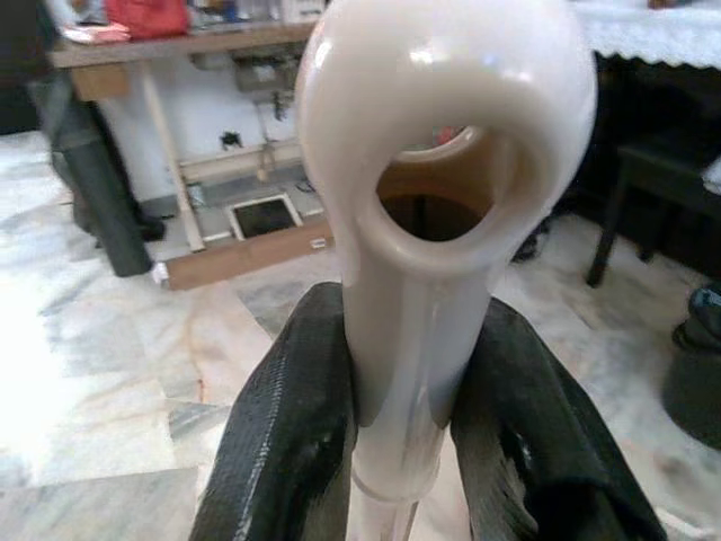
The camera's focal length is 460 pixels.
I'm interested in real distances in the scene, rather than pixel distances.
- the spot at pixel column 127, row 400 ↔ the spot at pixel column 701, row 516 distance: 124.1 cm
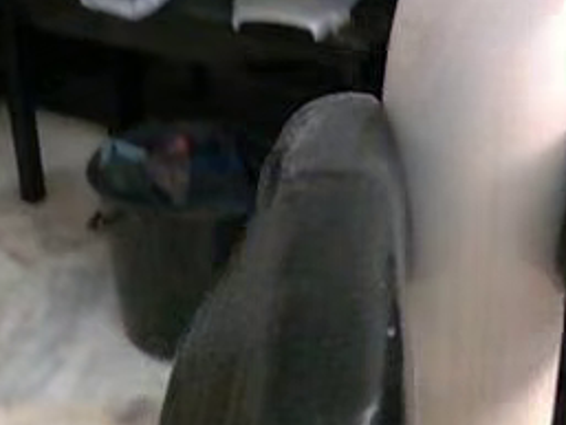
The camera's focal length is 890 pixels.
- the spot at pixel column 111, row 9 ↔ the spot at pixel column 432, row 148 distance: 132.4 cm
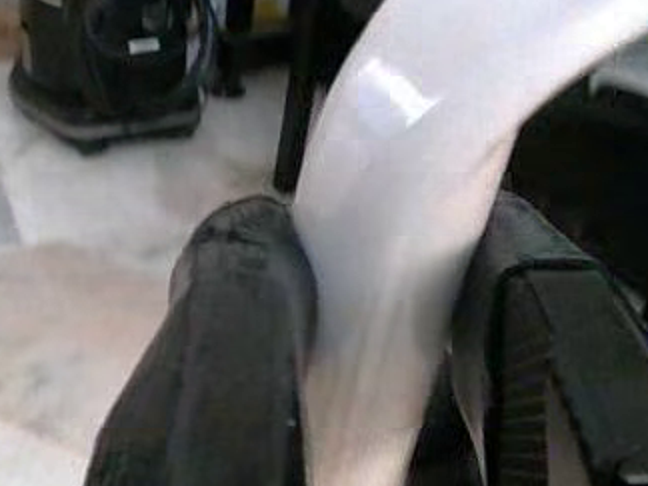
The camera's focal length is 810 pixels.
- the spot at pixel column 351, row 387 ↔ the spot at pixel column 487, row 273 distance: 2.1 cm
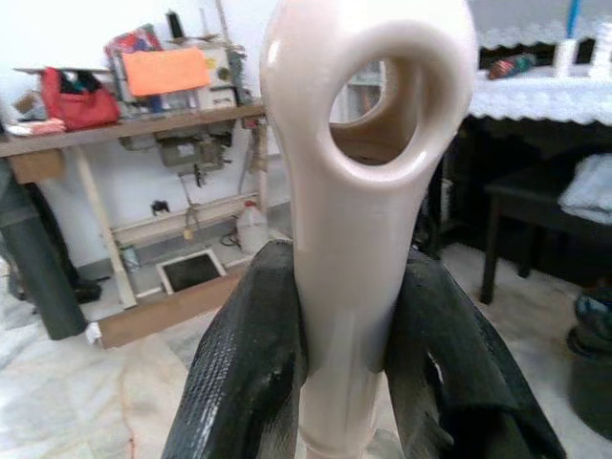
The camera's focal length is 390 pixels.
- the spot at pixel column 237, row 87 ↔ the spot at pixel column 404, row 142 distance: 154.4 cm
